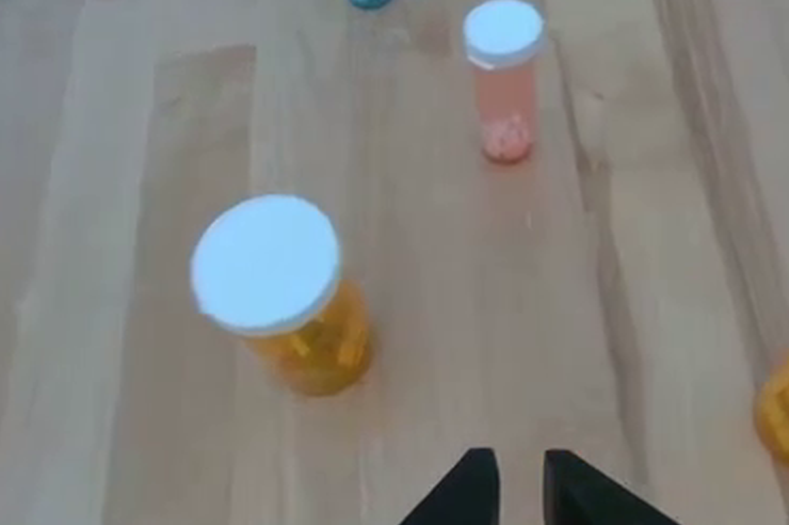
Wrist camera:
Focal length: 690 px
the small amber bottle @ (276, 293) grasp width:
37mm
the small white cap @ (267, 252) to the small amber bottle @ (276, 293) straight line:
14mm
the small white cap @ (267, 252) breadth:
43mm
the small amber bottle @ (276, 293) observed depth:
197mm
